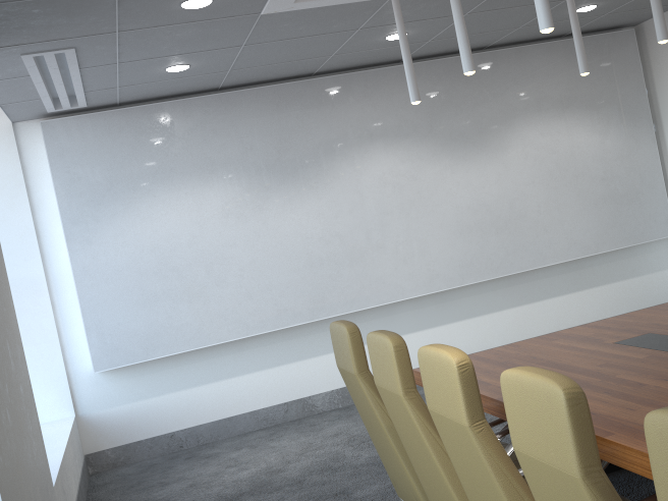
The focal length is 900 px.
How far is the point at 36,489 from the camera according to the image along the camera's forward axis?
527cm

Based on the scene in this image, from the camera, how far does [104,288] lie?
8.90m

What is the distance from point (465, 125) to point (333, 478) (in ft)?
14.4

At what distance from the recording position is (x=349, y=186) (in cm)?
947

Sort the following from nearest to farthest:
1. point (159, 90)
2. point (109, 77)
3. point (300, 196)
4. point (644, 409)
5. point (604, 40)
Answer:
1. point (644, 409)
2. point (109, 77)
3. point (159, 90)
4. point (300, 196)
5. point (604, 40)

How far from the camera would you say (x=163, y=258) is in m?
9.03

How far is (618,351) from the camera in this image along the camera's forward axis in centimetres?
504

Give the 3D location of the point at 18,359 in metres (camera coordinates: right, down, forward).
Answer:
(-1.94, 0.67, 5.72)

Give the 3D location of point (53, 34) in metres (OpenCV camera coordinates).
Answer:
(-1.82, -1.41, 5.98)

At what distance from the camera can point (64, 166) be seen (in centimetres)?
883

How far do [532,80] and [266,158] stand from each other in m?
3.13

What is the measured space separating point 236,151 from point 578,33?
395 cm

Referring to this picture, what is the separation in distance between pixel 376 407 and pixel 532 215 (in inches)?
226

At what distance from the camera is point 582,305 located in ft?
33.8

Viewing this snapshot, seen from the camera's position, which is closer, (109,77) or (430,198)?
(109,77)

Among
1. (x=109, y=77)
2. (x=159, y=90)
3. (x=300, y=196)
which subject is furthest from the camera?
(x=300, y=196)

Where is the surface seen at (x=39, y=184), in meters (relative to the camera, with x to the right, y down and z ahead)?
(-2.85, -0.64, 8.98)

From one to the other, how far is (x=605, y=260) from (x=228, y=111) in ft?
15.2

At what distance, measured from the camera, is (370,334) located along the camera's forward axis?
4248mm

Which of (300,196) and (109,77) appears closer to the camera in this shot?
(109,77)

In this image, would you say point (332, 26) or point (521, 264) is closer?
point (332, 26)

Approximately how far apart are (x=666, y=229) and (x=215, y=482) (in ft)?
19.5

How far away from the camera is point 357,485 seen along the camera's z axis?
22.0 ft
